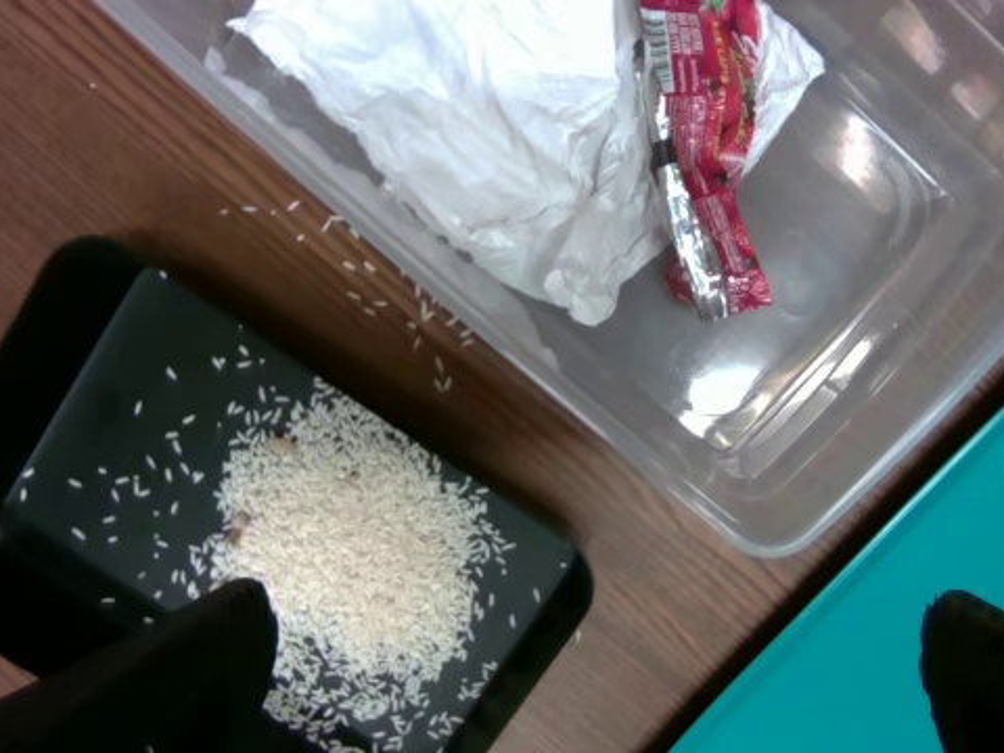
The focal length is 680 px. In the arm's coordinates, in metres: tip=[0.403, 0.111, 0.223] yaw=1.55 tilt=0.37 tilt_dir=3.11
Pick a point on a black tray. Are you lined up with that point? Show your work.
Black tray: at (44, 592)
Going straight down, the gripper lands at: (598, 411)
Gap right in the picture: about -0.268 m
Gap up in the picture: about -0.093 m
Picture right, in the arm's axes = (cos(yaw), sin(yaw)) = (cos(1.55), sin(1.55)) = (0.021, 1.000)
Picture up, in the arm's axes = (-sin(yaw), cos(yaw)) = (-1.000, 0.021)
Move = gap right * picture right + gap up * picture up = -0.268 * (0.021, 1.000) + (-0.093) * (-1.000, 0.021) = (0.087, -0.270) m
New position = tip + move = (0.403, 0.111) + (0.087, -0.270) = (0.490, -0.159) m
Distance to move = sqrt(0.087^2 + (-0.270)^2) = 0.284 m
Lined up (within 0.02 m)? 0.284 >= 0.02, so no
